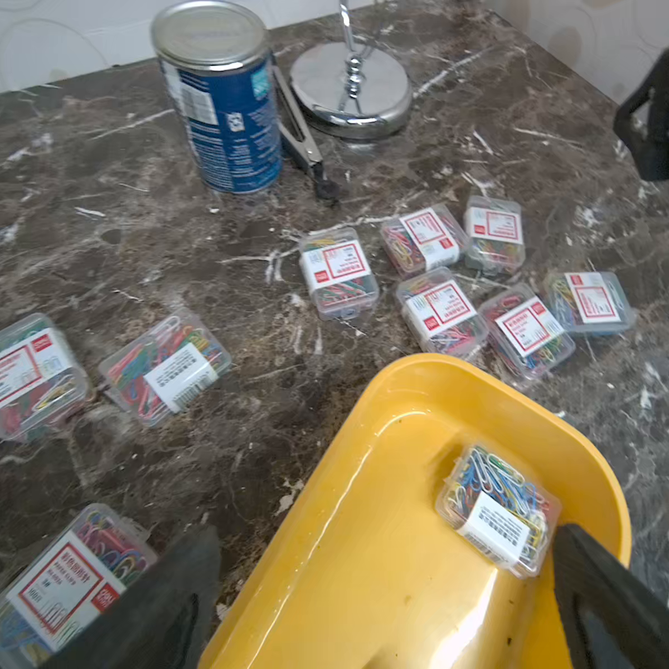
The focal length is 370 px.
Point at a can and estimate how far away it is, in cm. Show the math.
Pixel: (207, 35)
Edges: (176, 110), (272, 79)
Size in the image = √((272 − 176)² + (110 − 79)²) = 101 px
Real size ≈ 8.0 cm
Depth = focal length × real size ÷ size in the image = 370 × 8.0 ÷ 101 = 29.3 cm
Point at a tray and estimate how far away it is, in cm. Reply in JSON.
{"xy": [367, 588], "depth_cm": 23.1}
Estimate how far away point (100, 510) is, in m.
0.22
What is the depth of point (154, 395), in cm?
24.7
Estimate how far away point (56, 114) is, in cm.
38.1
